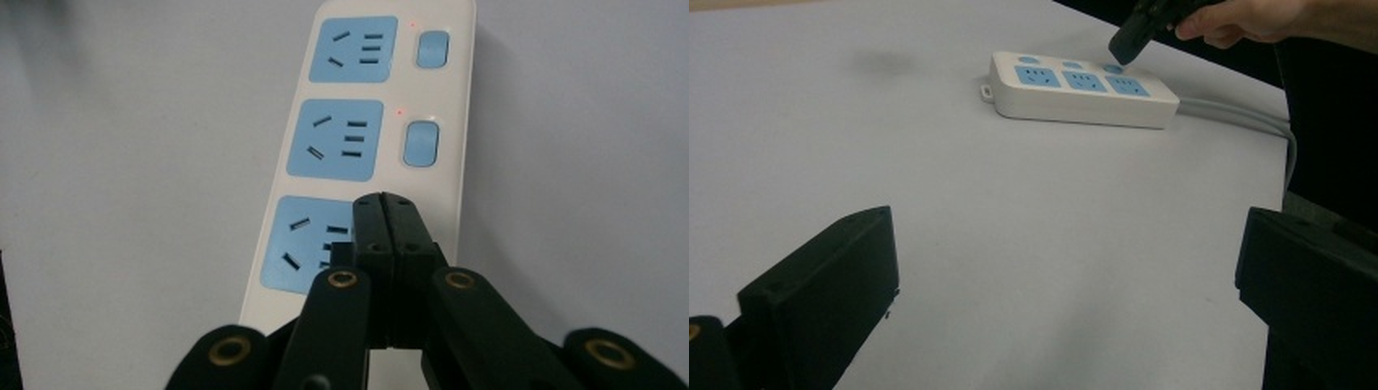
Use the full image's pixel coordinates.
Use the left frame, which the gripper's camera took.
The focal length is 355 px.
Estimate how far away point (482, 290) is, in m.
0.065
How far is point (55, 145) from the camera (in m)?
0.219
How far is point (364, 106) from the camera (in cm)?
13.8
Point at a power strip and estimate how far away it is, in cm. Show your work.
Location: (390, 90)
Edge pixels: (283, 145), (462, 189)
Span in the image = sqrt((462 - 283)^2 + (189 - 145)^2) = 184 px
Actual span ≈ 6.9 cm
Distance = focal length * actual span / span in the image = 355 * 6.9 / 184 = 13.3 cm
